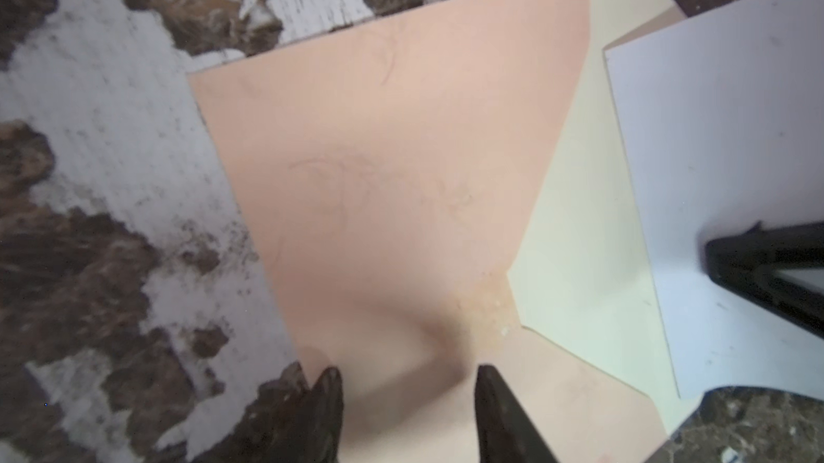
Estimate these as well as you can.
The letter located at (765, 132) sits 0.12 m from the gripper's fingertips.
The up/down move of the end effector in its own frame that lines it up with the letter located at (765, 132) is 0.05 m up.
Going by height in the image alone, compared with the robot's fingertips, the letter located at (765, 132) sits higher.
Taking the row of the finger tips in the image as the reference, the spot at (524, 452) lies below it.
